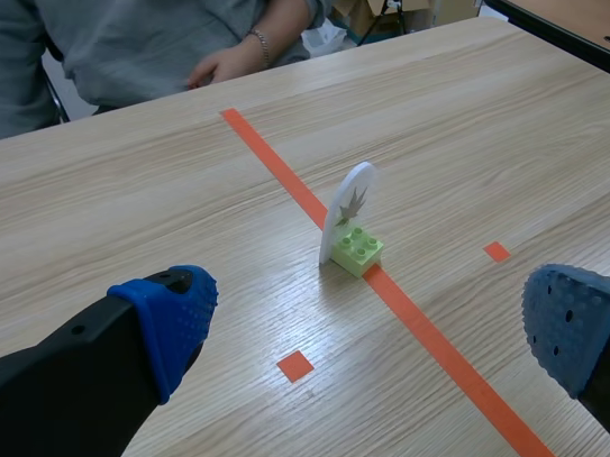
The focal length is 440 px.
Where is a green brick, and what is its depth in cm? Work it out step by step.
Location: (357, 252)
Edge pixels: (339, 239), (374, 263)
Size in the image = √((374 − 339)² + (263 − 239)²) = 42 px
True size ≈ 3.6 cm
Depth = focal length × true size / size in the image = 440 × 3.6 / 42 = 37.7 cm
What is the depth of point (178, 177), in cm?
43.7
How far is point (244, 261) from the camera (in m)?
0.380
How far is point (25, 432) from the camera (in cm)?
6.5
